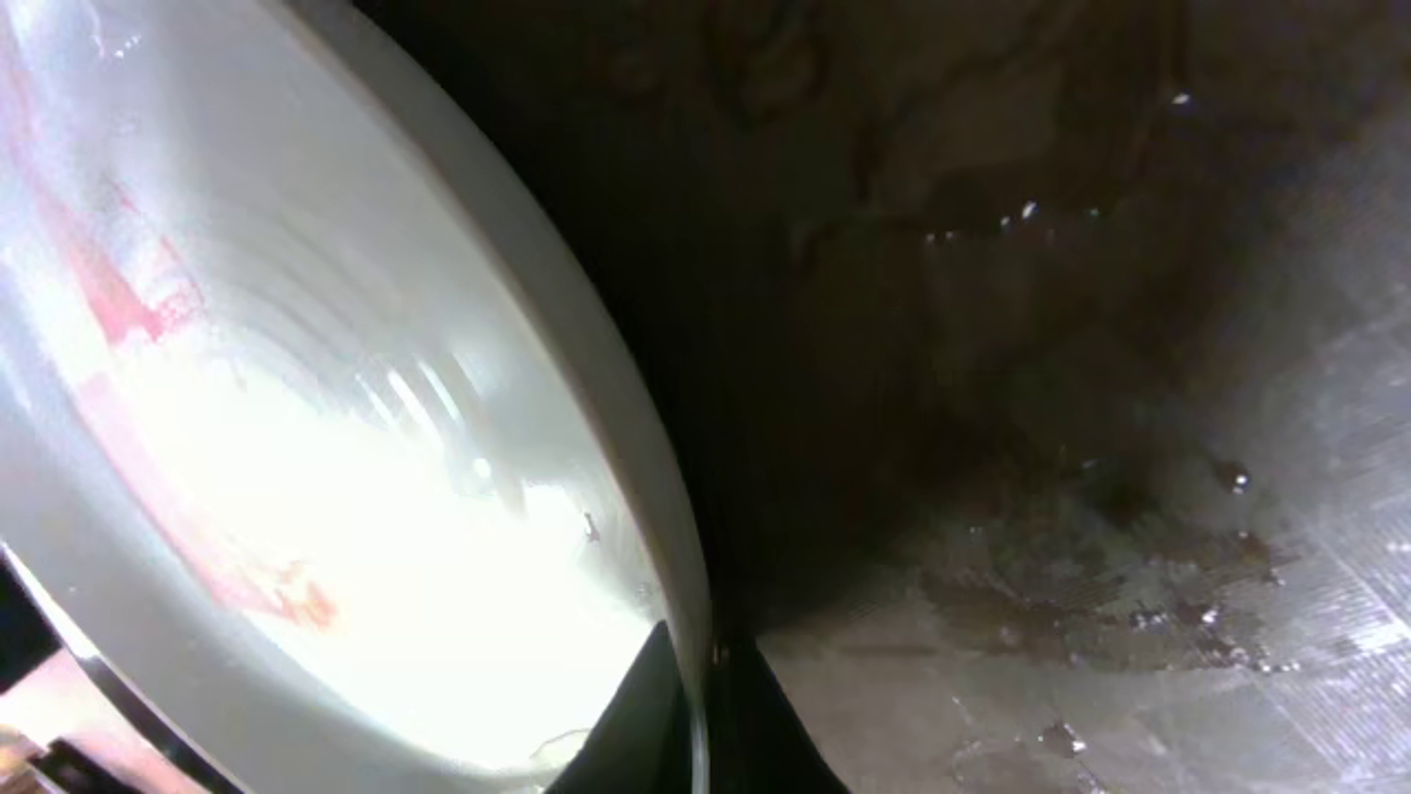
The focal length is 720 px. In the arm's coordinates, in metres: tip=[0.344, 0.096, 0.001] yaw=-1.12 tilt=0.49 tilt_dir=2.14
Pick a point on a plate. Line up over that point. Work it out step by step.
Plate: at (331, 440)
Where the gripper would land: (726, 615)
Offset right in the image ≈ -0.088 m
Offset up in the image ≈ 0.002 m
Image right, in the arm's axes = (cos(yaw), sin(yaw)) = (cos(-1.12), sin(-1.12)) = (0.436, -0.900)
Image up, in the arm's axes = (-sin(yaw), cos(yaw)) = (0.900, 0.436)
Move = offset right × image right + offset up × image up = -0.088 × (0.436, -0.900) + 0.002 × (0.900, 0.436) = (-0.037, 0.080) m
New position = tip + move = (0.344, 0.096) + (-0.037, 0.080) = (0.307, 0.176) m
Length of the move = √((-0.037)² + 0.080²) = 0.088 m
Lined up already (within 0.02 m)? 0.088 ≥ 0.02, so no
